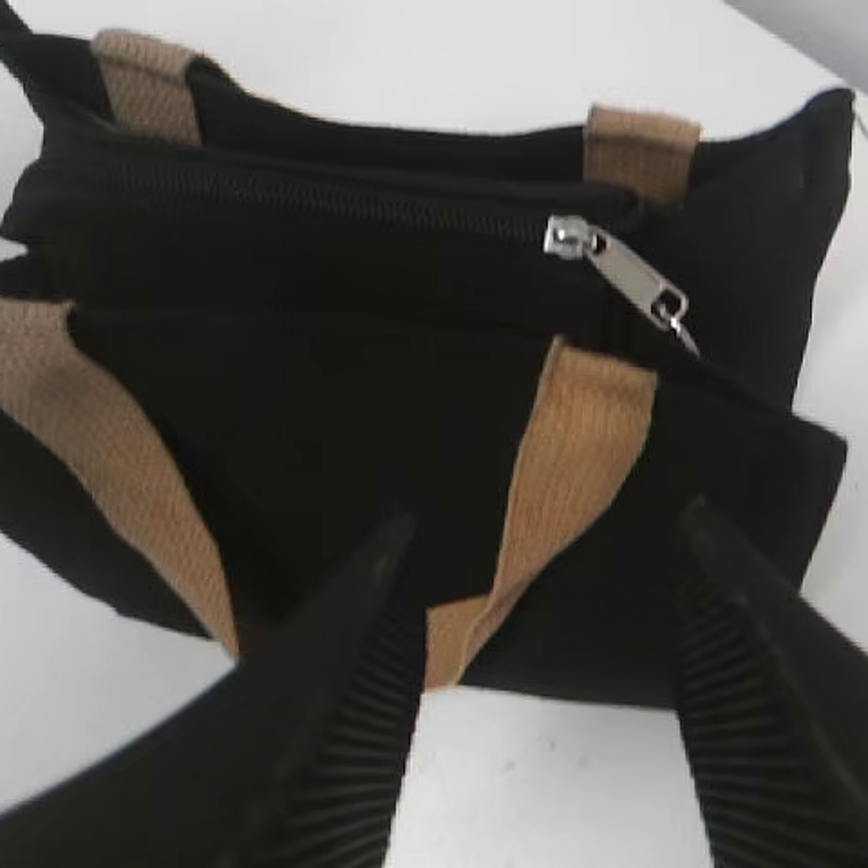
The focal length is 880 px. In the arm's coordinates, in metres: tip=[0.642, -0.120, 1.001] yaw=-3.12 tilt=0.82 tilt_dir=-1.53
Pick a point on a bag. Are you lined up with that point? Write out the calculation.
Bag: pixel (358, 405)
Spot straight below the gripper: (554, 706)
Error right in the image ≈ -0.043 m
Error up in the image ≈ 0.054 m
Image right, in the arm's axes = (cos(yaw), sin(yaw)) = (cos(-3.12), sin(-3.12)) = (-1.000, -0.022)
Image up, in the arm's axes = (-sin(yaw), cos(yaw)) = (0.022, -1.000)
Move = error right × image right + error up × image up = -0.043 × (-1.000, -0.022) + 0.054 × (0.022, -1.000) = (0.044, -0.053) m
Target = tip + move = (0.642, -0.120) + (0.044, -0.053) = (0.686, -0.173) m
Length of the move = √(0.044² + (-0.053)²) = 0.069 m
Lined up (within 0.02 m)? 0.069 ≥ 0.02, so no
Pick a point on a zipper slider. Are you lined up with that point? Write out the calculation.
Zipper slider: pixel (572, 239)
Spot straight below the gripper: (554, 706)
Error right in the image ≈ 0.006 m
Error up in the image ≈ 0.077 m
Image right, in the arm's axes = (cos(yaw), sin(yaw)) = (cos(-3.12), sin(-3.12)) = (-1.000, -0.022)
Image up, in the arm's axes = (-sin(yaw), cos(yaw)) = (0.022, -1.000)
Move = error right × image right + error up × image up = 0.006 × (-1.000, -0.022) + 0.077 × (0.022, -1.000) = (-0.004, -0.077) m
Target = tip + move = (0.642, -0.120) + (-0.004, -0.077) = (0.638, -0.197) m
Length of the move = √((-0.004)² + (-0.077)²) = 0.077 m
Lined up (within 0.02 m)? 0.077 ≥ 0.02, so no
